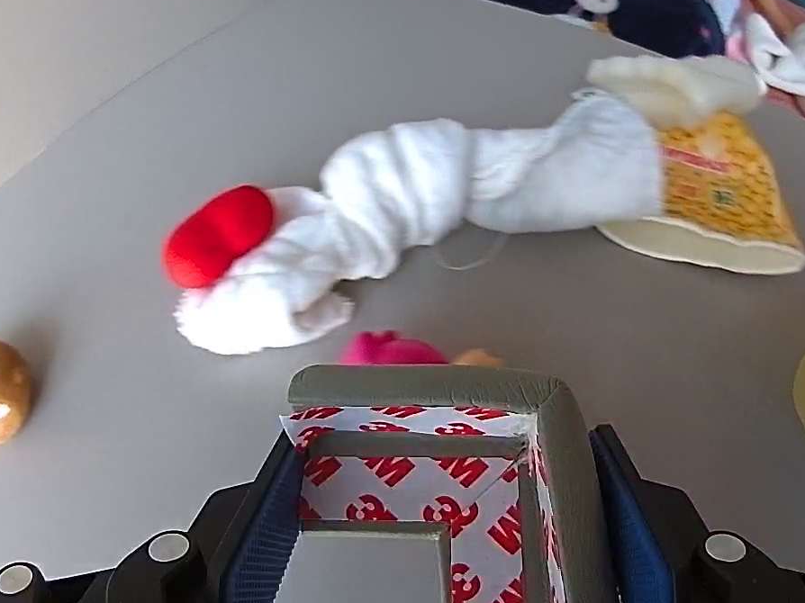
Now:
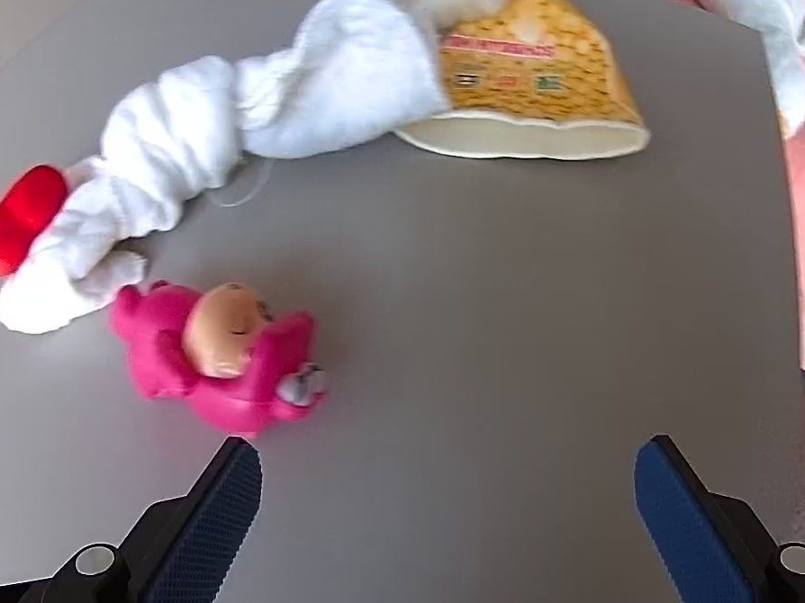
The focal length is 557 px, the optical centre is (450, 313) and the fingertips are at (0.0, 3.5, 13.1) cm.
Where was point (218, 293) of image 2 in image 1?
[474, 358]
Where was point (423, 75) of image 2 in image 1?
[651, 183]
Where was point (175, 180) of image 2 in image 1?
[400, 232]
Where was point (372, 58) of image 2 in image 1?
[605, 158]
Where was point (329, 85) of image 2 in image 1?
[552, 171]
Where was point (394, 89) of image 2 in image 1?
[620, 190]
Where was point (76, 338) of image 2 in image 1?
[263, 367]
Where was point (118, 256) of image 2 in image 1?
[331, 295]
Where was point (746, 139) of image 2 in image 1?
out of view
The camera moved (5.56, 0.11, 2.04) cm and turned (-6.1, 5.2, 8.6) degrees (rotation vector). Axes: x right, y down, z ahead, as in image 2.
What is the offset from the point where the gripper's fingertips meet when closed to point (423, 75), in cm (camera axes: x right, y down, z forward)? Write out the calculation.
Same point in image 1: (651, 183)
Lens distortion: too large to triangulate
Estimated depth: about 16.9 cm
Right of the camera: about -0.9 cm
Down from the camera: about -7.7 cm
Offset = (right, down, depth) - fingertips = (-0.9, -7.7, 16.9) - (0.0, 3.5, 13.1) = (-0.9, -11.2, 3.8) cm
Would closing now pinch that exact spot? no
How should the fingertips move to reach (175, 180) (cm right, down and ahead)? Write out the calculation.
Same point in image 1: (400, 232)
Lens distortion: too large to triangulate
Estimated depth: about 17.7 cm
Right of the camera: about -9.8 cm
Down from the camera: about -4.7 cm
Offset = (right, down, depth) - fingertips = (-9.8, -4.7, 17.7) - (0.0, 3.5, 13.1) = (-9.8, -8.2, 4.6) cm
Would closing now pinch that exact spot? no
